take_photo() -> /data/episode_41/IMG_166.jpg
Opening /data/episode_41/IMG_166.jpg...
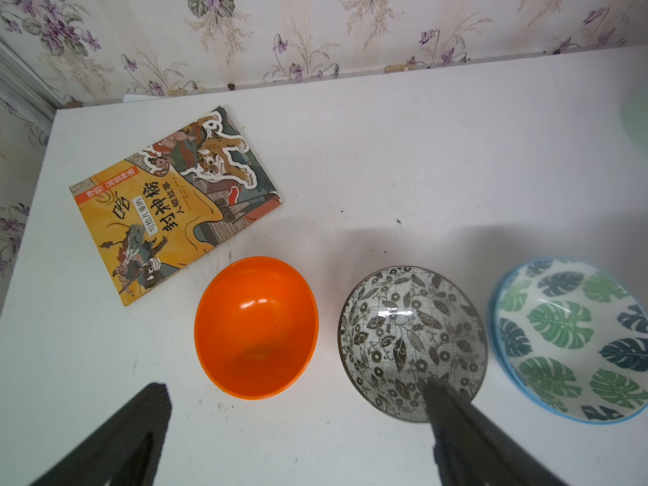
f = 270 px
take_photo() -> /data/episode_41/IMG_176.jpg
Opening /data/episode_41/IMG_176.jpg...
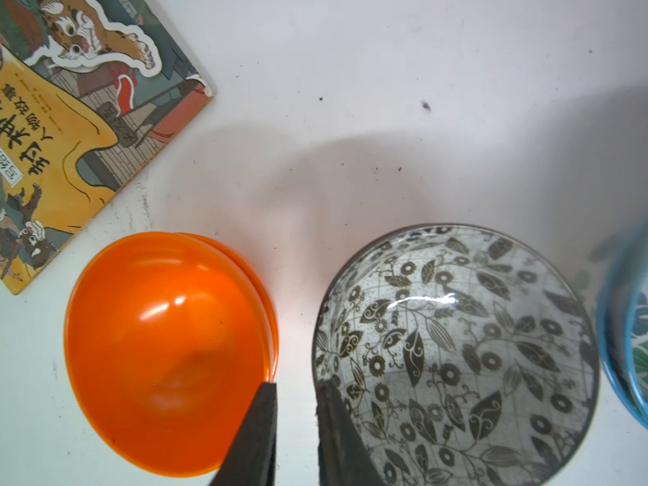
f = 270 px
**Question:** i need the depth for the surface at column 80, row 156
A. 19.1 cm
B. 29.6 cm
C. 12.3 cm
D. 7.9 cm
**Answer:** A

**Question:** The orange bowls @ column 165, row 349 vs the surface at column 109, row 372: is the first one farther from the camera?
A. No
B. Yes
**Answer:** B

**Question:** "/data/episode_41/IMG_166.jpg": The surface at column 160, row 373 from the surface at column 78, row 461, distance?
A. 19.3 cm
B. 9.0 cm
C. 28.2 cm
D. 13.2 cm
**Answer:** C

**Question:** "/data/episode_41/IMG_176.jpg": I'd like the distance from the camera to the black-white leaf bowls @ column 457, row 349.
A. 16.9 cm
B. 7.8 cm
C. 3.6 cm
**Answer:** A

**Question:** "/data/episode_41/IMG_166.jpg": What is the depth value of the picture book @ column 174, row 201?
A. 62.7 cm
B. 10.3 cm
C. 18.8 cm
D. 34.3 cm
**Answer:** D

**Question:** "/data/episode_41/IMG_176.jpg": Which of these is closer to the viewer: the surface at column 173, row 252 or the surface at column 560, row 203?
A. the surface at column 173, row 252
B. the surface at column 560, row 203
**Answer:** A

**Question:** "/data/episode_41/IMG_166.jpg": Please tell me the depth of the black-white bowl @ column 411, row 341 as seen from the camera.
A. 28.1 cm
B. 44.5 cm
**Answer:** A

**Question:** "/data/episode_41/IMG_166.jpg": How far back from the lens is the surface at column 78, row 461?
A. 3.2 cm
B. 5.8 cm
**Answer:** B

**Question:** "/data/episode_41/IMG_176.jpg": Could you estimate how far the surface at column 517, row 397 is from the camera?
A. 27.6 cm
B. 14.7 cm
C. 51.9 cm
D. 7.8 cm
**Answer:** B

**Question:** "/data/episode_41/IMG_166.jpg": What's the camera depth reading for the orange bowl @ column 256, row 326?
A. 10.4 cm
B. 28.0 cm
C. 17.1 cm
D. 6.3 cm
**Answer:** B

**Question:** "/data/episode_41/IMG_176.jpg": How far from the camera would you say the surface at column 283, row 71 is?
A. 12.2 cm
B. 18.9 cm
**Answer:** B

